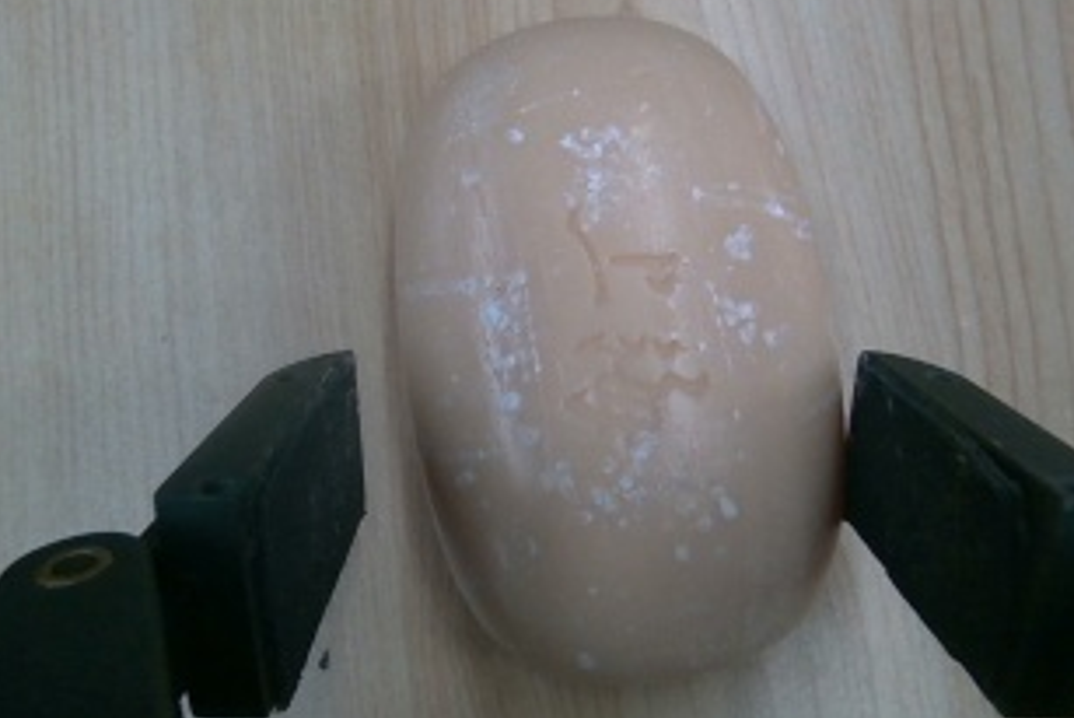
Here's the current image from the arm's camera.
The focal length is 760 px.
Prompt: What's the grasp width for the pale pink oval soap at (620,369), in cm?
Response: 4.8 centimeters

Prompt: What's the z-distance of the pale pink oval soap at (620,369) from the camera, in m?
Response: It's about 0.078 meters away.

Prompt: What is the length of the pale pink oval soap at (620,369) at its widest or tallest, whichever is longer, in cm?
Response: Looks like 7.4 centimeters.

